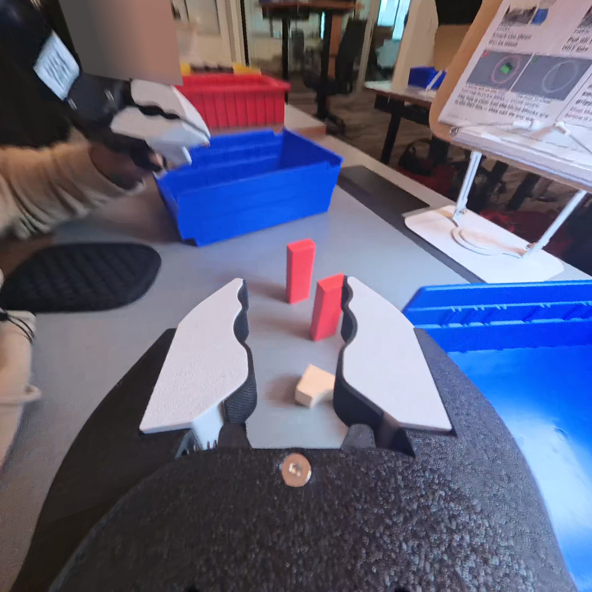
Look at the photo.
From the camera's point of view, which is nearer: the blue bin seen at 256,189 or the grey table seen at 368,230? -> the blue bin
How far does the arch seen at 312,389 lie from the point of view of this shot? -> 22.9 cm
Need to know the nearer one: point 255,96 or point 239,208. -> point 239,208
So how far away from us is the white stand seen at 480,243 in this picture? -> 42.9 cm
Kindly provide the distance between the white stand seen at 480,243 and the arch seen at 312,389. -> 40.4 cm
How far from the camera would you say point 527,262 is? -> 40.9 cm
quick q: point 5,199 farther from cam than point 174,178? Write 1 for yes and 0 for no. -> 0
